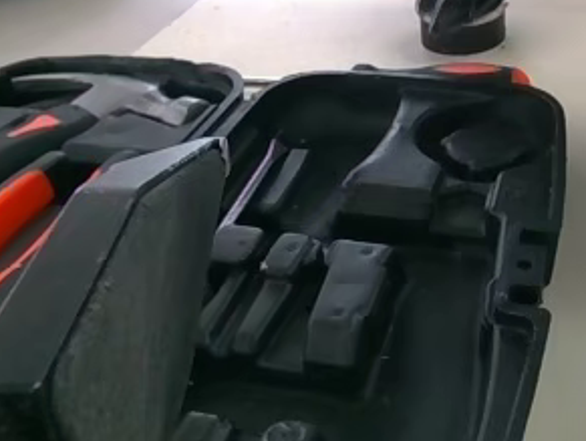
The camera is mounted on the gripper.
more distant of the point at [37, 206] / the point at [323, 433]:
The point at [37, 206].
more distant of the point at [276, 393] / the point at [49, 315]:
The point at [276, 393].
more distant of the point at [301, 174] / the point at [164, 188]:
The point at [301, 174].
camera range to the point at [168, 23]:
53 centimetres.
dist the point at [323, 433] to the point at [276, 393]:
2 centimetres.
